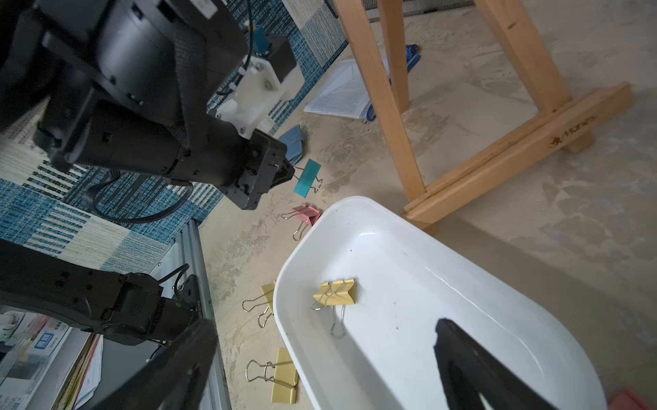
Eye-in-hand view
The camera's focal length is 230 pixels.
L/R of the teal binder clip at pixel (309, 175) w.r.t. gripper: left
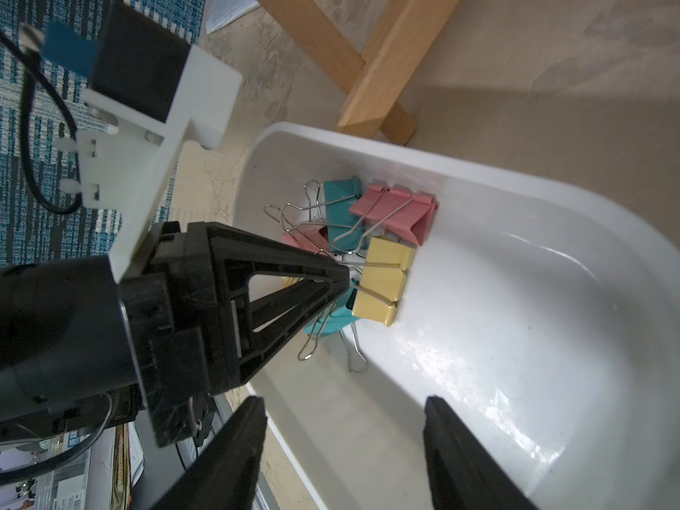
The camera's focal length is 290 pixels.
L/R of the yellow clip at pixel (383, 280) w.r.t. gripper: right
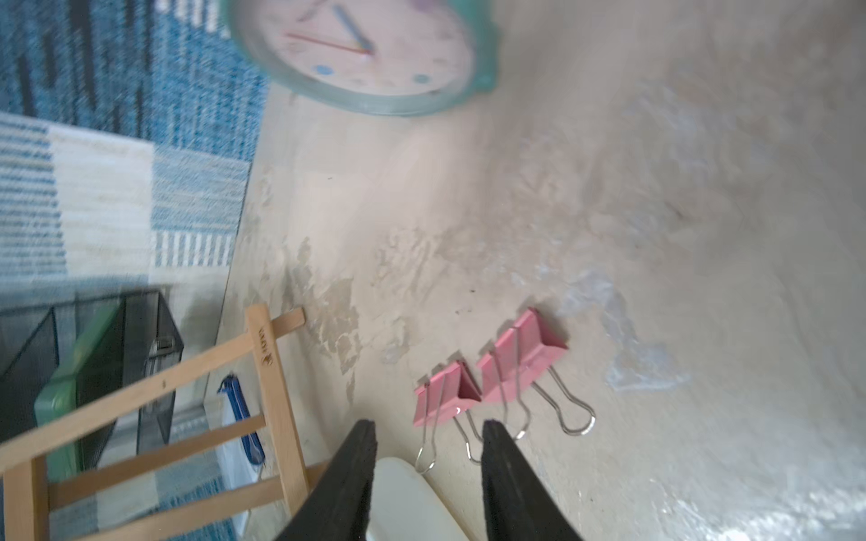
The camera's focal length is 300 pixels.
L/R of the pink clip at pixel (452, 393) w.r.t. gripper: right
